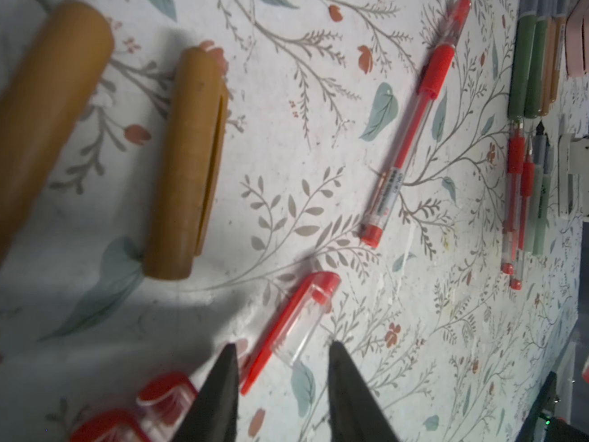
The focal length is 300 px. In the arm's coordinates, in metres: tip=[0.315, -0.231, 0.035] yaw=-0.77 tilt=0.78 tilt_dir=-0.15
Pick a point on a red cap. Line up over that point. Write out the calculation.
Red cap: pixel (372, 233)
Where the gripper would land: (251, 335)
Offset right in the image: about 0.062 m
Offset up in the image: about 0.028 m
Image right, in the arm's axes = (cos(yaw), sin(yaw)) = (cos(-0.77), sin(-0.77)) = (0.718, -0.696)
Image up, in the arm's axes = (-sin(yaw), cos(yaw)) = (0.696, 0.718)
Move = offset right * image right + offset up * image up = 0.062 * (0.718, -0.696) + 0.028 * (0.696, 0.718) = (0.064, -0.023) m
New position = tip + move = (0.315, -0.231) + (0.064, -0.023) = (0.379, -0.254) m
Length of the move = sqrt(0.064^2 + (-0.023)^2) = 0.068 m
Lined up before the move (within 0.02 m)? 0.068 >= 0.02, so no
